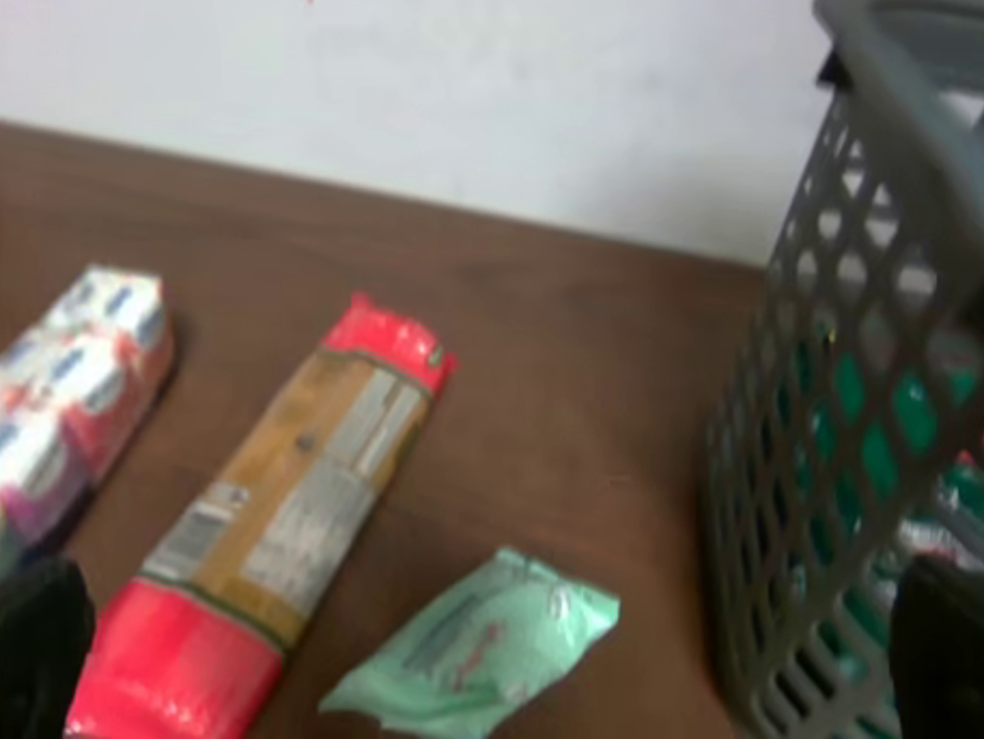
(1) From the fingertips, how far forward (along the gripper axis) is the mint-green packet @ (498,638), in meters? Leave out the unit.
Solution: 0.153
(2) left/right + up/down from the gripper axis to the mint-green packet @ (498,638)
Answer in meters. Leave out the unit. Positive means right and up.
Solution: (0.034, -0.179)
